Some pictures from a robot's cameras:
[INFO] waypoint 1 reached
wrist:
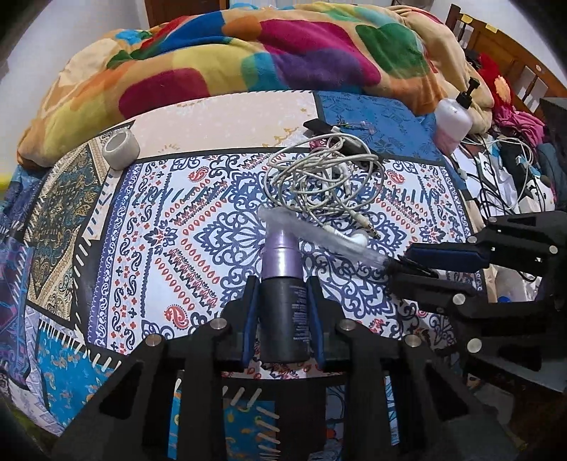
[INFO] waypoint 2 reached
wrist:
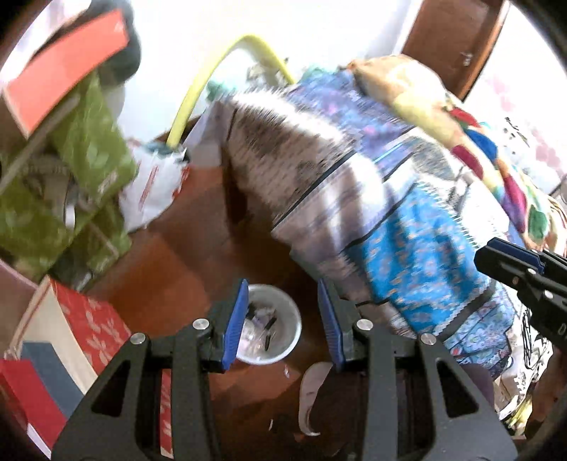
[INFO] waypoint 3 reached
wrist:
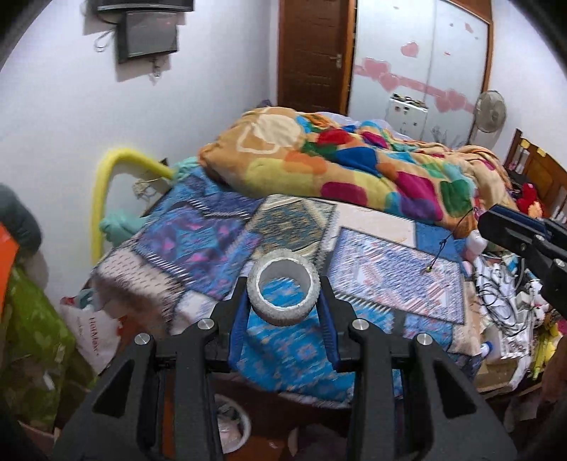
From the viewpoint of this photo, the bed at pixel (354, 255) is 43.4 centimeters away.
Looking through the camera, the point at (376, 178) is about 59.6 centimeters away.
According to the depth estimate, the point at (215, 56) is 126.2 centimeters from the camera.
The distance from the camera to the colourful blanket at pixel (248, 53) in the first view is 22.7 centimeters.
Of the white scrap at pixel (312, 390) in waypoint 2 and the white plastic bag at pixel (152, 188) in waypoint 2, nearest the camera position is the white scrap.
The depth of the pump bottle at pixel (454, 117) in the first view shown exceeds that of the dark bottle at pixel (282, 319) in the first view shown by 13.0 centimeters.
